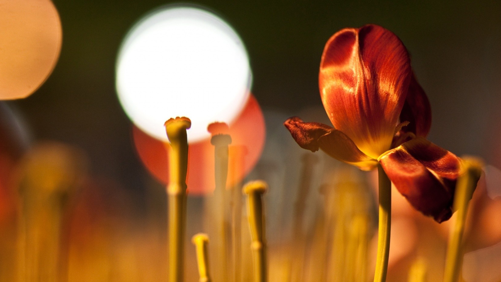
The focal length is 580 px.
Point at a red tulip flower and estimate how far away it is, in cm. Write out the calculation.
Location: (379, 117)
Edges: (330, 38), (446, 219)
Size in pixels = √((446 - 330)² + (219 - 38)²) = 215 px
Real size ≈ 9.5 cm
Distance from the camera = focal length · real size / size in pixels = 580 · 9.5 / 215 = 25.6 cm
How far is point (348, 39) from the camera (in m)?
0.264
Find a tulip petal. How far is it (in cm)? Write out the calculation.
Location: (365, 85)
Edges: (362, 27), (369, 155)
Size in pixels = √((369 - 362)² + (155 - 27)²) = 128 px
Real size ≈ 5.7 cm
Distance from the camera = focal length · real size / size in pixels = 580 · 5.7 / 128 = 25.8 cm
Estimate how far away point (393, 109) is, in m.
0.253
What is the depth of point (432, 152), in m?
0.250
